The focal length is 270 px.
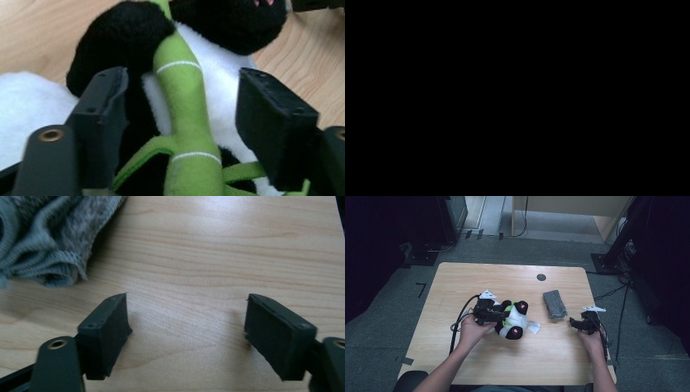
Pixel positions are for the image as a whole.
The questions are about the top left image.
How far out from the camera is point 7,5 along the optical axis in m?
0.23

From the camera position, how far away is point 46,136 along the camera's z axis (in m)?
0.07

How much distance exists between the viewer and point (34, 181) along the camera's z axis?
5.5 cm

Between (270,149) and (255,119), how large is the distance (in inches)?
0.46

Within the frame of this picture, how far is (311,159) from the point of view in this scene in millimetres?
75

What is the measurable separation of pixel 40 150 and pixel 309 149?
70 mm

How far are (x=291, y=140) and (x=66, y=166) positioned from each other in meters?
0.06

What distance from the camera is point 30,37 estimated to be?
0.22 m

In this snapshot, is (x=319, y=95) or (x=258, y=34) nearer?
(x=258, y=34)

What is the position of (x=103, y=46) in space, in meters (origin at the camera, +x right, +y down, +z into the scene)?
(-0.030, -0.022, 0.115)

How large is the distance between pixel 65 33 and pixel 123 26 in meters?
0.14

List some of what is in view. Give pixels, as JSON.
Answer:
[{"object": "bamboo stalk", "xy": [183, 116]}]

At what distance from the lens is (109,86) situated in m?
0.09

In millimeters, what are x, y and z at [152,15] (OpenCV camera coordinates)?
(-9, -37, 119)

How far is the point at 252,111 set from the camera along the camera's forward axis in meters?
0.09

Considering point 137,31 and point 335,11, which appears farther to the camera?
point 335,11

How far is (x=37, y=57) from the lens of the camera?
215mm

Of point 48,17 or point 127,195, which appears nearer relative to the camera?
point 127,195
